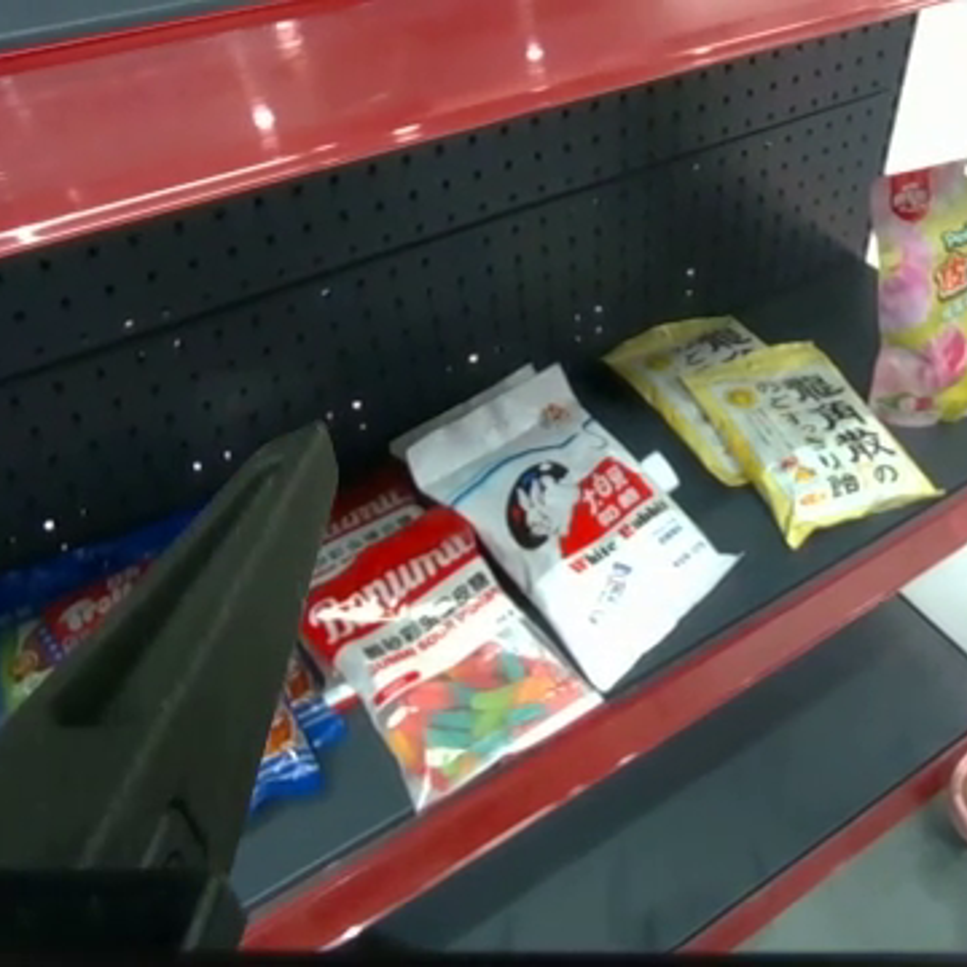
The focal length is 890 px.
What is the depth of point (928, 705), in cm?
94.9
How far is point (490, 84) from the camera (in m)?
0.247
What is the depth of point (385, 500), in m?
0.630
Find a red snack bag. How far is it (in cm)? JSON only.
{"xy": [463, 680], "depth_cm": 53.1}
